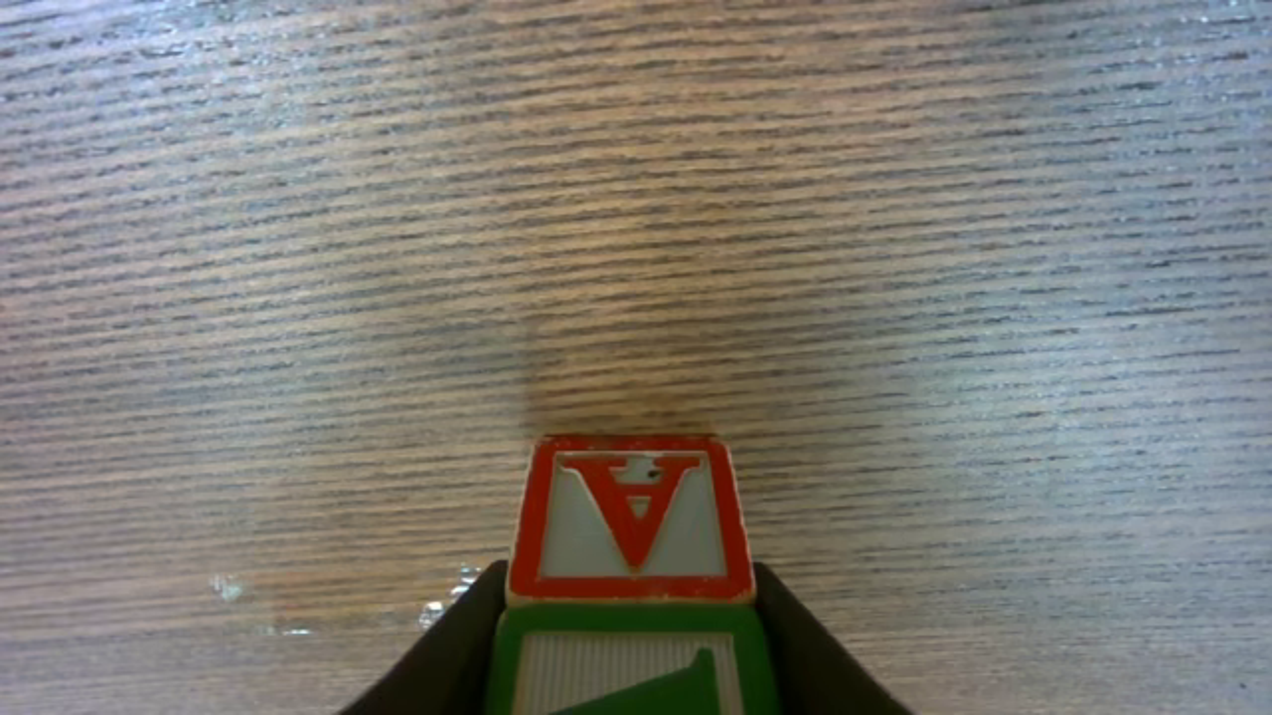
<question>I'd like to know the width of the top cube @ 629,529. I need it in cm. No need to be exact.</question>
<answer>Maybe 3 centimeters.</answer>
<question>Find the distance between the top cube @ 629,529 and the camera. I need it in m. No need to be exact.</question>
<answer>The depth is 0.08 meters.</answer>
